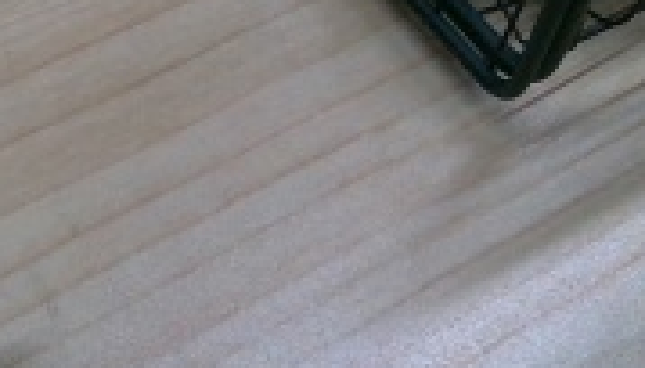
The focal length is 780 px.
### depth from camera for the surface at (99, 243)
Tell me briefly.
Looks like 10.9 centimetres.

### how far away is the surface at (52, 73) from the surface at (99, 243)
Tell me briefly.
Around 3.2 centimetres.

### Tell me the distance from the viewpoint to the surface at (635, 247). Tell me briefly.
I'd estimate 11.4 centimetres.

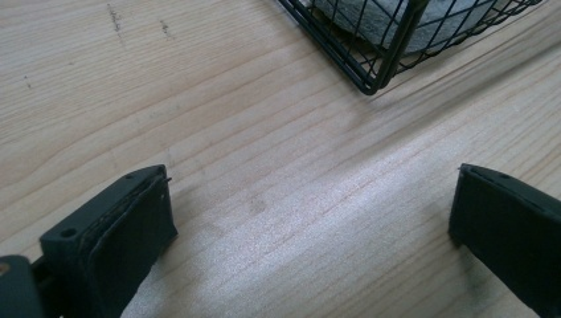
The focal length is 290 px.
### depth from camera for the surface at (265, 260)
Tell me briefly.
Looks like 9.3 centimetres.

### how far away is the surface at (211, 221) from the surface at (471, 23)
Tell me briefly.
Around 13.6 centimetres.

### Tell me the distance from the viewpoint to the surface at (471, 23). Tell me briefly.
I'd estimate 12.3 centimetres.

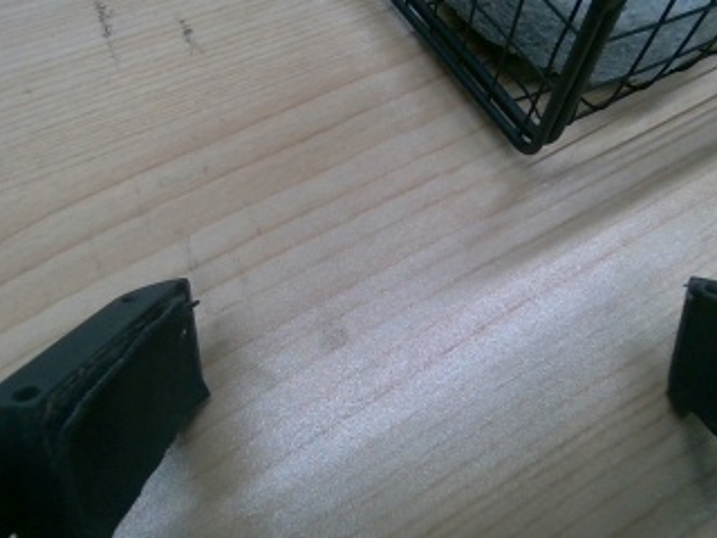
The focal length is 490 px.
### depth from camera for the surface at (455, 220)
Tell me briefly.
Looks like 11.3 centimetres.

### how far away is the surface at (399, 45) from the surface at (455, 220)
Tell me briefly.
Around 5.9 centimetres.

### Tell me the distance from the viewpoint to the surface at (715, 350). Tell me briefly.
I'd estimate 7.3 centimetres.

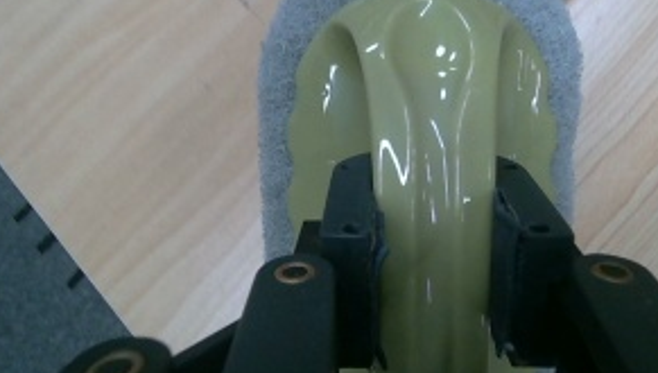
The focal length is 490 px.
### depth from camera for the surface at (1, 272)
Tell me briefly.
Looks like 109.9 centimetres.

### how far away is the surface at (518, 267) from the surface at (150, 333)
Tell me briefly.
Around 20.3 centimetres.

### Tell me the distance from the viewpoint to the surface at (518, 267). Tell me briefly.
I'd estimate 7.5 centimetres.

